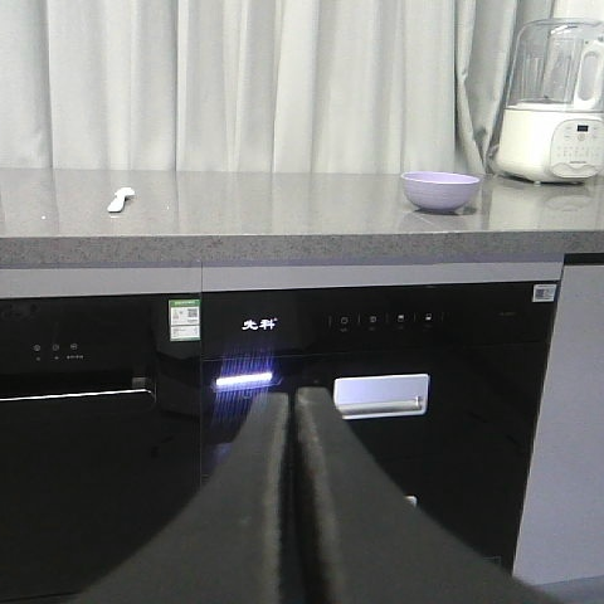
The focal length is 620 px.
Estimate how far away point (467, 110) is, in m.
1.562
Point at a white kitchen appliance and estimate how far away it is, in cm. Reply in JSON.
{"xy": [551, 131], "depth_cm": 140.1}
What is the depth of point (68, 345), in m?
0.896
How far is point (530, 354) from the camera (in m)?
1.066
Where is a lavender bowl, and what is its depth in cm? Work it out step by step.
Location: (437, 191)
Edge pixels: (405, 190), (475, 194)
Apparent size = sqrt((475 - 405)^2 + (194 - 190)^2) = 70 px
Actual size ≈ 11.7 cm
Depth = focal length * actual size / apparent size = 620 * 11.7 / 70 = 103.6 cm
